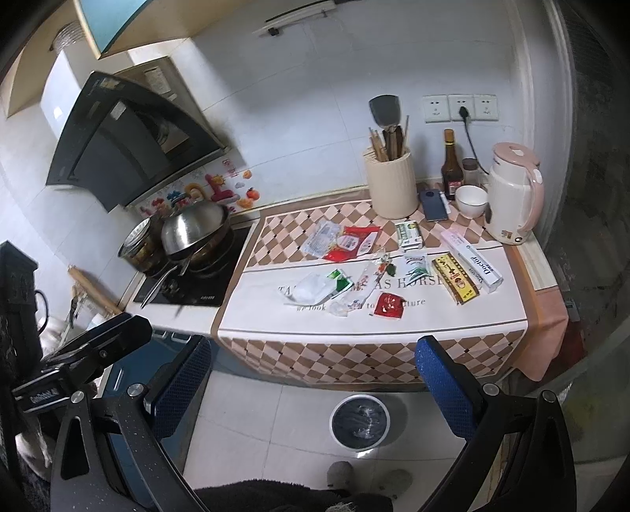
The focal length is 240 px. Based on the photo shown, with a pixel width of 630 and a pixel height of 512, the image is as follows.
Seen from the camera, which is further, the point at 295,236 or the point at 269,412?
the point at 269,412

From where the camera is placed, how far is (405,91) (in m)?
0.544

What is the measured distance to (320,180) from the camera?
2.857 feet

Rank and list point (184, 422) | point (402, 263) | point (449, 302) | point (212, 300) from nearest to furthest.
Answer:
point (449, 302)
point (402, 263)
point (212, 300)
point (184, 422)

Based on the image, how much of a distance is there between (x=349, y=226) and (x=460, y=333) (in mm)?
482

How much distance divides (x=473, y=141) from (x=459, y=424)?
0.854 metres

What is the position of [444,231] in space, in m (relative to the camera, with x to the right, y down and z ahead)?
(0.356, -0.100, 0.594)

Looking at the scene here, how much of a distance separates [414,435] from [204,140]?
1.508 metres

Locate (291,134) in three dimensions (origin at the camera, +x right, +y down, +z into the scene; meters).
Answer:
(-0.081, -0.454, 0.737)

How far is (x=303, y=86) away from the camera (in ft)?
1.941

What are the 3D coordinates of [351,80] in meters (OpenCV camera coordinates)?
(0.108, -0.552, 0.554)

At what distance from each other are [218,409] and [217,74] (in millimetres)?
1745

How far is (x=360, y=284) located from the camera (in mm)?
619

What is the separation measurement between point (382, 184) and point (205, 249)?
2.007ft

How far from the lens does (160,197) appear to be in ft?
3.423

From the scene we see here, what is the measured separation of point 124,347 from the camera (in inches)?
4.05

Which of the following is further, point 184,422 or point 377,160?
point 184,422

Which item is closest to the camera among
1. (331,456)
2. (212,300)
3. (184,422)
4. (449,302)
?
(449,302)

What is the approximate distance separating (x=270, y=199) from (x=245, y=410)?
3.925 feet

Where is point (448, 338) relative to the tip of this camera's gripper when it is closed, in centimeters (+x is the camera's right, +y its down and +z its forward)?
(28.5, 11.5, 31.8)

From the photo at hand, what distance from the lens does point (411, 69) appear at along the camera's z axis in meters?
0.481

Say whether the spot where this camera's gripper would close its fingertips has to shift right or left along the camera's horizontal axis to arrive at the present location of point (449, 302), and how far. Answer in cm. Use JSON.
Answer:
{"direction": "right", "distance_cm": 30.9}

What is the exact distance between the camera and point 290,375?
751 mm

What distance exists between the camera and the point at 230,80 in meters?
0.583

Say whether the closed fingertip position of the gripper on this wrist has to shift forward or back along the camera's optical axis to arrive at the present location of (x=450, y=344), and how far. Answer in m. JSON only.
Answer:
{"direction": "forward", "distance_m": 0.326}

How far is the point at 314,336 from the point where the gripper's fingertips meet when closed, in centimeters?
45.6

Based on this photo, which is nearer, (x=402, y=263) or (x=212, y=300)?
(x=402, y=263)
